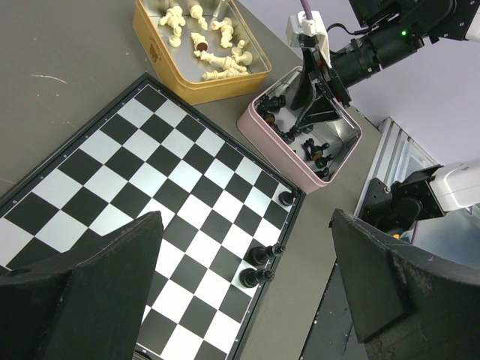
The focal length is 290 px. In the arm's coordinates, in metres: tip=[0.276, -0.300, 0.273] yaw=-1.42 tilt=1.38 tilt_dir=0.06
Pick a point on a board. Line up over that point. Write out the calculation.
Board: at (148, 154)
Spot straight below the gripper: (162, 282)
Gap right in the image ≈ -0.040 m
Gap up in the image ≈ 0.160 m
Image right, in the arm's axes = (cos(yaw), sin(yaw)) = (cos(-1.42), sin(-1.42)) = (0.150, -0.989)
Image up, in the arm's axes = (-sin(yaw), cos(yaw)) = (0.989, 0.150)
Move = gap right * image right + gap up * image up = -0.040 * (0.150, -0.989) + 0.160 * (0.989, 0.150) = (0.152, 0.064) m
Goal = tip + move = (0.276, -0.300) + (0.152, 0.064) = (0.428, -0.236) m
Distance to move = sqrt(0.152^2 + 0.064^2) = 0.165 m
Lined up already (within 0.02 m)? 0.165 >= 0.02, so no
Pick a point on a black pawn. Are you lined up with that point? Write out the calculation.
Black pawn: at (250, 277)
Spot straight below the gripper: (162, 282)
Gap right in the image ≈ 0.109 m
Gap up in the image ≈ 0.013 m
Image right, in the arm's axes = (cos(yaw), sin(yaw)) = (cos(-1.42), sin(-1.42)) = (0.150, -0.989)
Image up, in the arm's axes = (-sin(yaw), cos(yaw)) = (0.989, 0.150)
Move = gap right * image right + gap up * image up = 0.109 * (0.150, -0.989) + 0.013 * (0.989, 0.150) = (0.029, -0.106) m
Goal = tip + move = (0.276, -0.300) + (0.029, -0.106) = (0.305, -0.406) m
Distance to move = sqrt(0.029^2 + (-0.106)^2) = 0.110 m
Lined up (within 0.02 m)? 0.110 >= 0.02, so no
